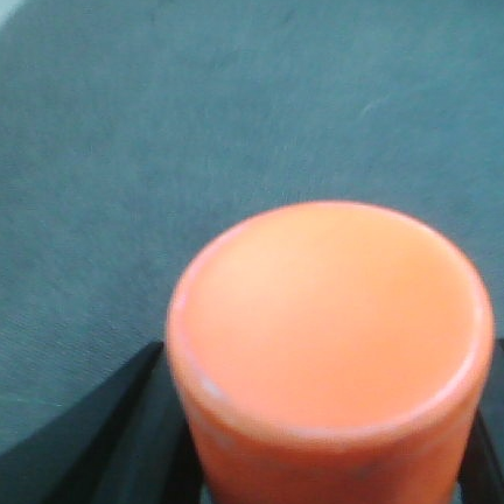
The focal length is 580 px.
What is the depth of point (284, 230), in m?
0.093
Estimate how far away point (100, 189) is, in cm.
36.4
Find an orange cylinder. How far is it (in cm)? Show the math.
Position in the image: (330, 323)
Opposite edges: (169, 360), (489, 360)
Size in pixels = 489 - 169 = 320 px
True size: about 4.1 cm
Distance from the camera = focal length * true size / size in pixels = 580 * 4.1 / 320 = 7.4 cm
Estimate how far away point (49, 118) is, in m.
0.414
